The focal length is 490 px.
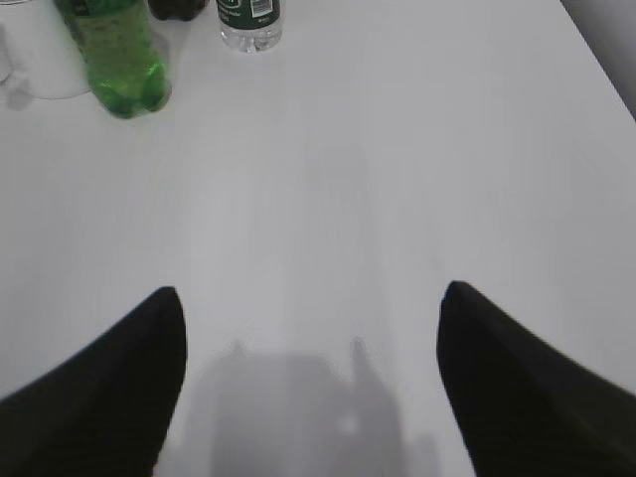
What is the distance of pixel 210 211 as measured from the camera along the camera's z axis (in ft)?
1.066

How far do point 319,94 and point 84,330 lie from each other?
239 millimetres

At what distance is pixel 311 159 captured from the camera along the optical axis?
35.1 centimetres

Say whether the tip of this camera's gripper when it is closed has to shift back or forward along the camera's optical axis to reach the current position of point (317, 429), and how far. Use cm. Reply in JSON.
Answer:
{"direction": "forward", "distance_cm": 12.6}

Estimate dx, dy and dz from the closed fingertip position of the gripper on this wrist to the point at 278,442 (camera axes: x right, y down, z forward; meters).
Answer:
(-0.019, 0.085, 0.122)

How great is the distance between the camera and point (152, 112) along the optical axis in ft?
1.245

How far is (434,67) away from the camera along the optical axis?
41.2cm

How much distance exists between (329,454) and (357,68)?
29.9 centimetres

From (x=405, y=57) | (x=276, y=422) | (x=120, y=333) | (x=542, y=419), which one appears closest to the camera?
(x=542, y=419)

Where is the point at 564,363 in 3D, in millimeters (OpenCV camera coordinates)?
(41, 24, 83)

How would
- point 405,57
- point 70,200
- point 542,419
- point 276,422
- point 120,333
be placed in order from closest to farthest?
1. point 542,419
2. point 120,333
3. point 276,422
4. point 70,200
5. point 405,57

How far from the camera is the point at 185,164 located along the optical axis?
13.73 inches

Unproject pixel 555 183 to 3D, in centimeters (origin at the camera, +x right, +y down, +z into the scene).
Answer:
(16.2, -2.6, 33.9)

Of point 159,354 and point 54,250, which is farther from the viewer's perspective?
point 54,250

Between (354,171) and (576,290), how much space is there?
159mm

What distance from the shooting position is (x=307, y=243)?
0.310 metres

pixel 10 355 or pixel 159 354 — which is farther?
pixel 10 355

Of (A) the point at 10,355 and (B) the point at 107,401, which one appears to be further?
(A) the point at 10,355

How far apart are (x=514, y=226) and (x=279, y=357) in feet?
0.566

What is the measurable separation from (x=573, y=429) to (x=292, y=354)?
215mm

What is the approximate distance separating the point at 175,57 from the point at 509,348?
40.3cm

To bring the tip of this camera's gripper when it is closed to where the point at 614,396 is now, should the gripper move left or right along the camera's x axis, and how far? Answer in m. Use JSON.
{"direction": "right", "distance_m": 0.045}

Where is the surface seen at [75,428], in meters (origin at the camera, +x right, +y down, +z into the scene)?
(-0.034, 0.029, 0.068)

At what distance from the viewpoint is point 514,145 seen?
360 mm

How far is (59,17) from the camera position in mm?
344

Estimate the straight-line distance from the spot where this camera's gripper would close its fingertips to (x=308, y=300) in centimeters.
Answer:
16.8

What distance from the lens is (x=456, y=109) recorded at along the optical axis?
1.253 feet
